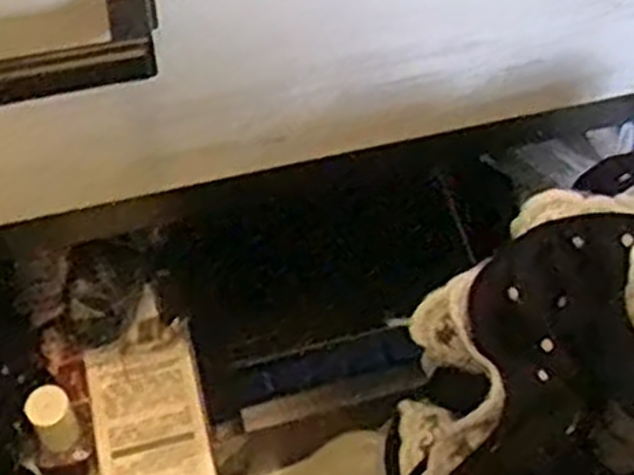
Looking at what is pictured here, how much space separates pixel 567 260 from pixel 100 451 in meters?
0.239

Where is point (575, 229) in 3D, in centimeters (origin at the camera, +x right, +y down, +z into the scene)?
(8.5, -0.3, 31.3)

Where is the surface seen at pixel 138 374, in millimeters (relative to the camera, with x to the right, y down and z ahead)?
(-84, 64, 463)

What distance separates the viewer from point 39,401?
0.418 metres

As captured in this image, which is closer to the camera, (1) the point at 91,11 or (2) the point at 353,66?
(1) the point at 91,11

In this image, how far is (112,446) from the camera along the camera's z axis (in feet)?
1.463

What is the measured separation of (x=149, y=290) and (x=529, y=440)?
210 millimetres

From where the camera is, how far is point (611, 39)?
0.340 m

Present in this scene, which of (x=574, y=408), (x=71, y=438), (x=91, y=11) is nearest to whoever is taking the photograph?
(x=91, y=11)

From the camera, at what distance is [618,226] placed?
0.304m

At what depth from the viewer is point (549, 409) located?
31.1 centimetres

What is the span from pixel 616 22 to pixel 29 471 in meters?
0.318

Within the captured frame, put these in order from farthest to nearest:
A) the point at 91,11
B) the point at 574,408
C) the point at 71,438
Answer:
the point at 71,438
the point at 574,408
the point at 91,11

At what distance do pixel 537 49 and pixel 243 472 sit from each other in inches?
10.13

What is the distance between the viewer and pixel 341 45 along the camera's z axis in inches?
11.92

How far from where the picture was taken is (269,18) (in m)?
0.283

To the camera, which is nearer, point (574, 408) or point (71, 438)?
point (574, 408)

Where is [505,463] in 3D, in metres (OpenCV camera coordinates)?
(0.062, 0.073, 0.318)

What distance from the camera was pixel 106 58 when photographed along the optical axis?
0.248 meters

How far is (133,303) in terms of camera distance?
1.499 feet

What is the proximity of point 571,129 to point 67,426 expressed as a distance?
26.6 cm

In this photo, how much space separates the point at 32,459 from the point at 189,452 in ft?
0.230

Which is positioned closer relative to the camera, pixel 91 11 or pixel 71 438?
pixel 91 11
